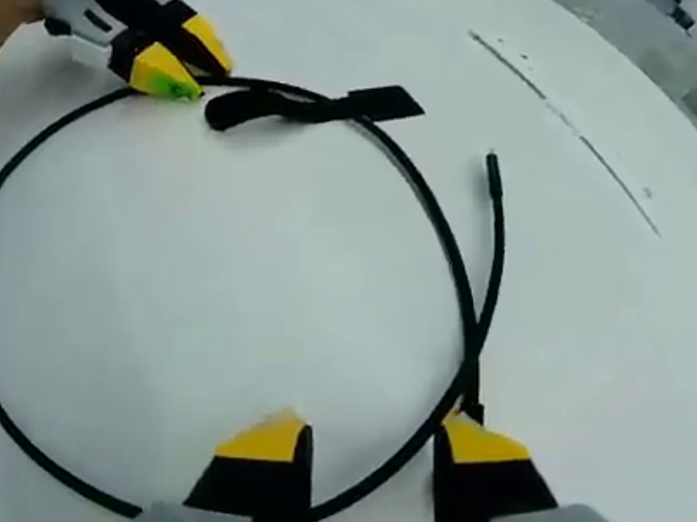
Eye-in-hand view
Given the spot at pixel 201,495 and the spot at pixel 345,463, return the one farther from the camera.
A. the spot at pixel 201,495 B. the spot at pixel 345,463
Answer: B
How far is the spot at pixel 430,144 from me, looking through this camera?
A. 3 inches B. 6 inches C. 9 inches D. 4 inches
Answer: C
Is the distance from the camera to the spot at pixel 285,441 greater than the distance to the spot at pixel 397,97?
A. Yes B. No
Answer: B
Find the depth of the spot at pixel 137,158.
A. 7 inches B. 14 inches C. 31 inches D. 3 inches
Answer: A
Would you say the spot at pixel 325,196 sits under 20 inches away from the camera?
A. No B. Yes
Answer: B
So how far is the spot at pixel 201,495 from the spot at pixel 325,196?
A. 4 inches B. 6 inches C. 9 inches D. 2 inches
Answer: B
